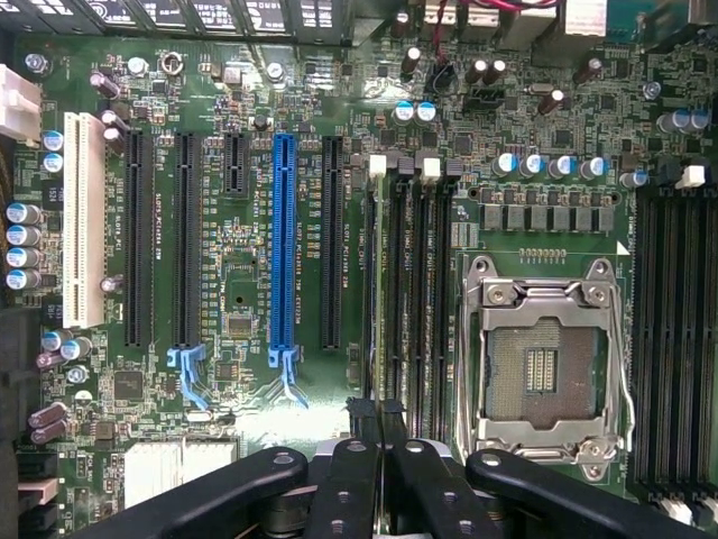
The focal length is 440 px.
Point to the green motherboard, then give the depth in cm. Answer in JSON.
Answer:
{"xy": [241, 240], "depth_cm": 19.3}

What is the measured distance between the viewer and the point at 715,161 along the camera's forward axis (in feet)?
0.68

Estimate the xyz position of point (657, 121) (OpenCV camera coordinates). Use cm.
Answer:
(13.9, -7.1, 20.3)

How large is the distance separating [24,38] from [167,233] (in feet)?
0.33

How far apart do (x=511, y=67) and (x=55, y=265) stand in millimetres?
219

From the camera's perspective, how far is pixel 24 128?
0.582 ft

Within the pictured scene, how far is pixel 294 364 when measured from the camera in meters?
0.20

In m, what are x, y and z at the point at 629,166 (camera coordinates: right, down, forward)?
(0.125, -0.050, 0.201)

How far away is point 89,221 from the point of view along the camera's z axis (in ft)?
0.59

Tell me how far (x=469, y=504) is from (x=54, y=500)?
19.7cm

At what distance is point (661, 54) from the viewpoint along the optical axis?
0.666 feet

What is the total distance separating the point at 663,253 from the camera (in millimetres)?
202

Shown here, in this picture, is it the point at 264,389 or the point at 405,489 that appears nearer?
the point at 405,489

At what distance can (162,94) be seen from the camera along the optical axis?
19.0cm

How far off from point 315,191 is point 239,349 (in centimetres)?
7.7

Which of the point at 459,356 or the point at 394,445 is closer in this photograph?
the point at 394,445

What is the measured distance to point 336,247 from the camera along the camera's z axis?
19.4 cm

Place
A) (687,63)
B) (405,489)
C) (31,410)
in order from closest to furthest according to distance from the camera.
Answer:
(405,489) → (31,410) → (687,63)
